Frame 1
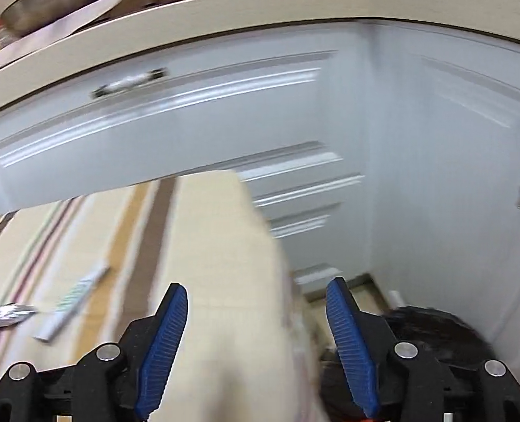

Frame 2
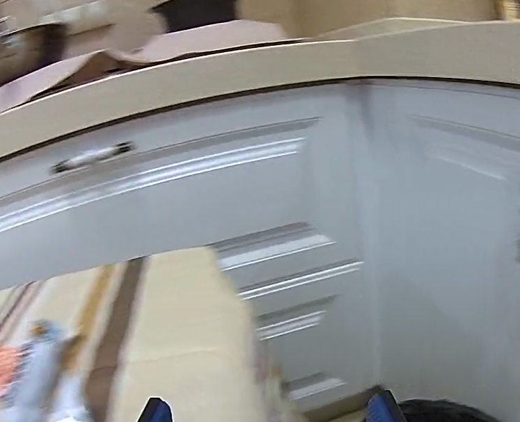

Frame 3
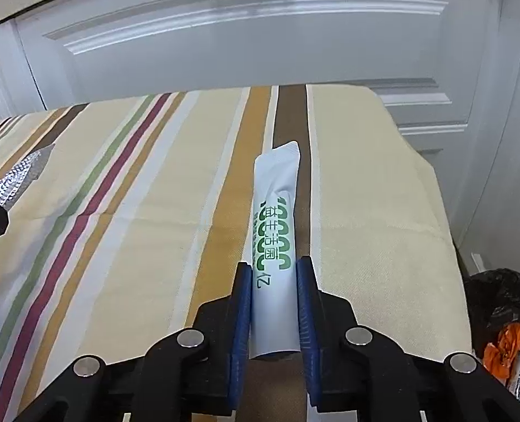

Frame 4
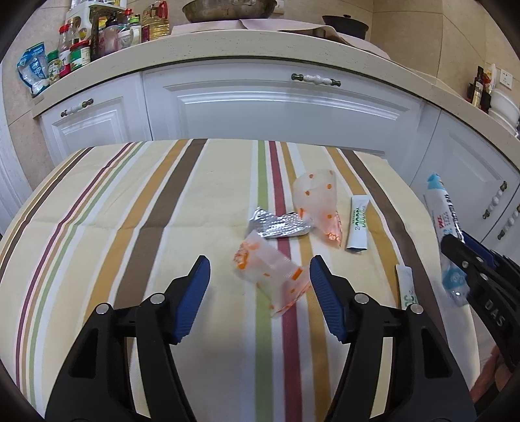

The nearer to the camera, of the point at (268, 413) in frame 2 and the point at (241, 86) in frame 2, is the point at (268, 413) in frame 2.
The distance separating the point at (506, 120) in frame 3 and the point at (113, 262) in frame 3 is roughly 61 cm.
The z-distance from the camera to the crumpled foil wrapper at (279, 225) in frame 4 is 19 cm.
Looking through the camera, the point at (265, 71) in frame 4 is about 35 cm away.
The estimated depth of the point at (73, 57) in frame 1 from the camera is 37 cm.
